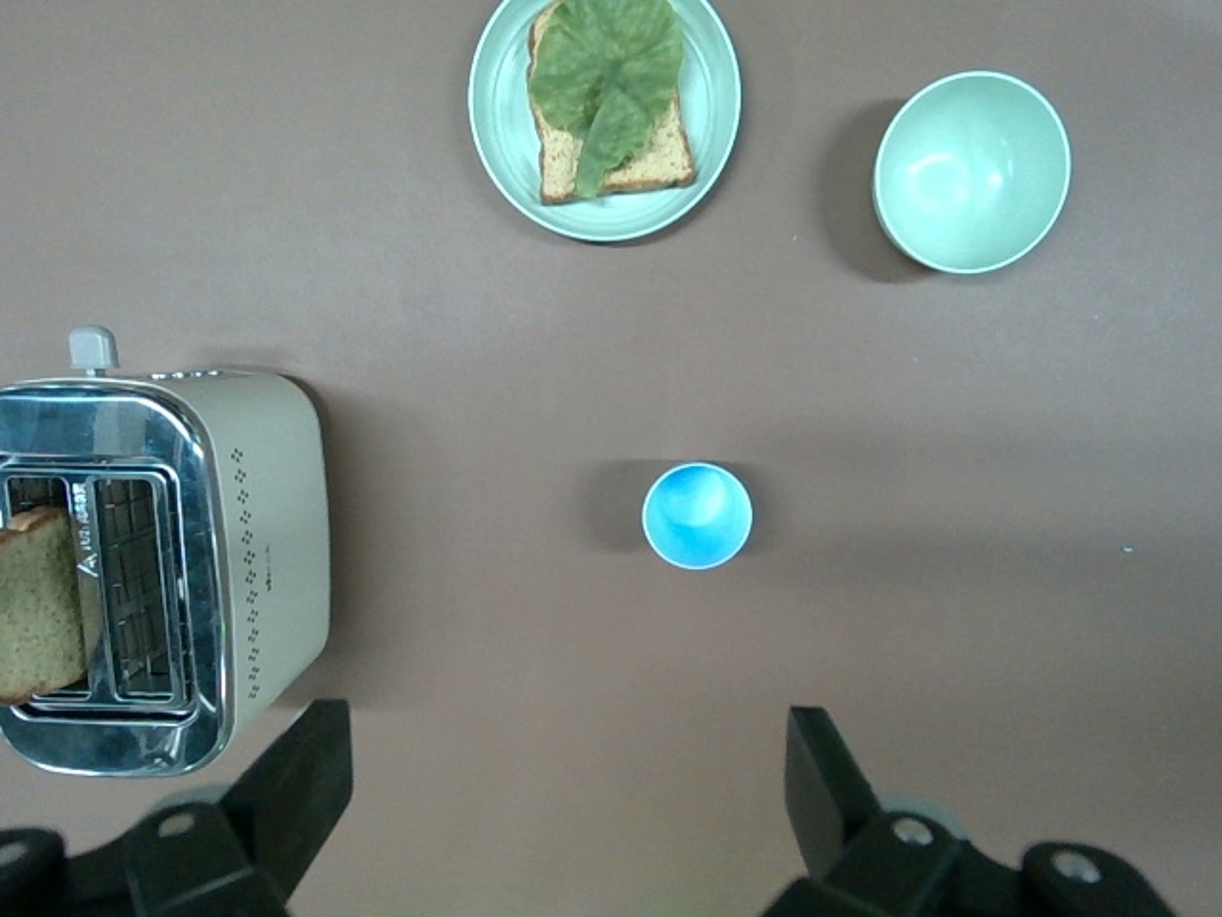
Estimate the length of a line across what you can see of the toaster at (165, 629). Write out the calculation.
True size ≈ 25.8 cm
Edges: (165, 373), (165, 774)
Apparent size = 774 - 373 = 401 px
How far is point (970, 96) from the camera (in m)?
0.518
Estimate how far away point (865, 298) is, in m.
0.579
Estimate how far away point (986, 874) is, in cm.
10.2
